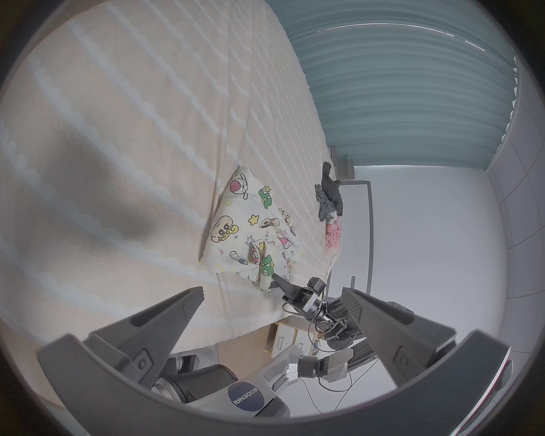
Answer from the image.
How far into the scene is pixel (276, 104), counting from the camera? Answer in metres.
0.436 m

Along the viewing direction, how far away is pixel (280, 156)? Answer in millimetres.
464 mm

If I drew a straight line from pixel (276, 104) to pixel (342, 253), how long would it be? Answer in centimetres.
147.2 cm

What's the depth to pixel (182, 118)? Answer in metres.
0.178 m

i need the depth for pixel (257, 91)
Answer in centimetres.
33.4 cm

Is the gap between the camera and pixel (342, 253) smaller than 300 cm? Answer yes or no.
yes

